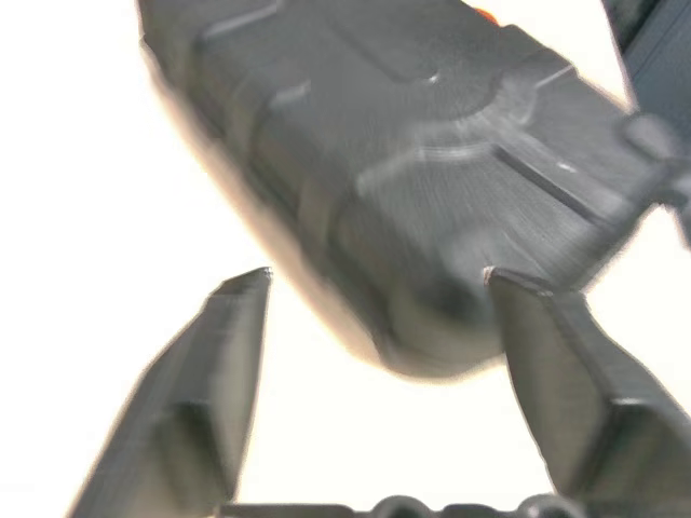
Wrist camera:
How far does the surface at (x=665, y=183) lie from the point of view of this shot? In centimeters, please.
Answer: Depth: 15.1 centimeters.
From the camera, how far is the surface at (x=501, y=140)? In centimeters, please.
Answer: Approximately 18.5 centimeters.
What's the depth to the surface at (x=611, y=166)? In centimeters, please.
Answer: 15.1 centimeters.
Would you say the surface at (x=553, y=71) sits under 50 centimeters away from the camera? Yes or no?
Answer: Yes.
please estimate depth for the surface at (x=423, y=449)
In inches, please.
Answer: Approximately 5.8 inches.
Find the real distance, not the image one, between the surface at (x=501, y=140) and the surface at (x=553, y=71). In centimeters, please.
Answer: approx 7.1 centimeters
